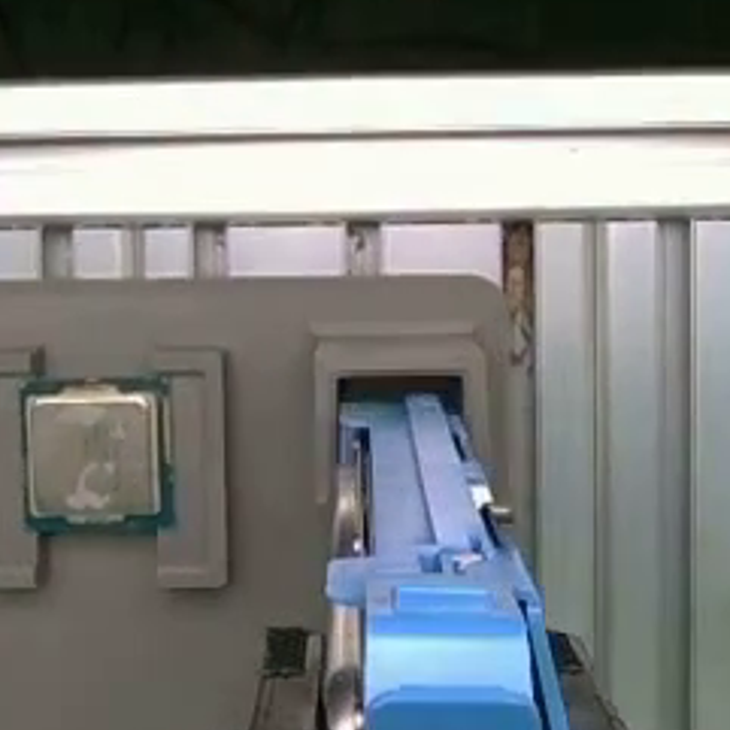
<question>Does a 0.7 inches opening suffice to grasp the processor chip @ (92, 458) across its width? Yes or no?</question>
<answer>No</answer>
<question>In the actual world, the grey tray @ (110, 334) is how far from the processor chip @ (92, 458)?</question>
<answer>1.2 inches</answer>
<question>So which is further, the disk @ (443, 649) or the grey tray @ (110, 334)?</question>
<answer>The grey tray</answer>
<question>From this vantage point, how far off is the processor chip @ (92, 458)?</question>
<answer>11.5 inches</answer>
